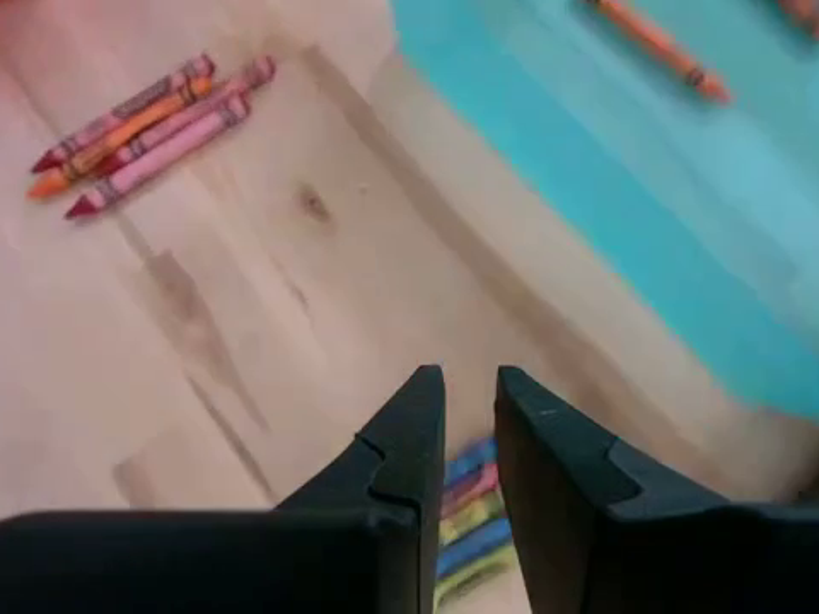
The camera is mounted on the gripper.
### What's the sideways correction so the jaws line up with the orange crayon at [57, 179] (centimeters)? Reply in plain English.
Measured sideways from the fingers, the position of the orange crayon at [57, 179] is 17.2 centimeters left.

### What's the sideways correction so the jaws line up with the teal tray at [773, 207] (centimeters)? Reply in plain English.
Measured sideways from the fingers, the position of the teal tray at [773, 207] is 14.3 centimeters right.

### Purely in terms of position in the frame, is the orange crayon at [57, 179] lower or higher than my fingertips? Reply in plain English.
The orange crayon at [57, 179] is higher in the frame.

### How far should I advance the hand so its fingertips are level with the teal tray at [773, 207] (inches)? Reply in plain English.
Measured along the approach axis, the fingertips are short of the teal tray at [773, 207] by 5.8 inches.

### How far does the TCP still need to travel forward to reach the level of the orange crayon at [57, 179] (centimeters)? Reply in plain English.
In the pointing direction, the distance still to close between the jaws and the orange crayon at [57, 179] is 14.7 centimeters.

